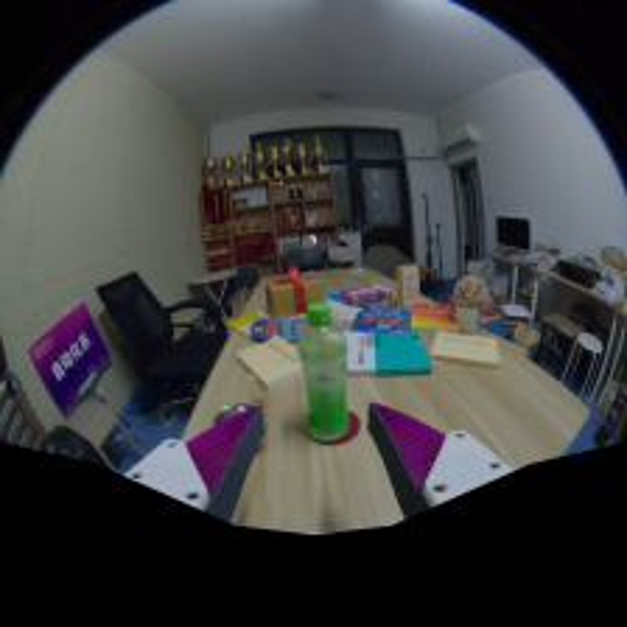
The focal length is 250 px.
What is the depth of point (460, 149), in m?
2.447
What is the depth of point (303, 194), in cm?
289.2
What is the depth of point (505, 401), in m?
0.328
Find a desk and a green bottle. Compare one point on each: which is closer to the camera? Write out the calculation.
Desk: pixel (491, 407), depth ≈ 32.8 cm
Green bottle: pixel (326, 373), depth ≈ 29.0 cm
Depths: 29.0 < 32.8
Closer to the camera: green bottle
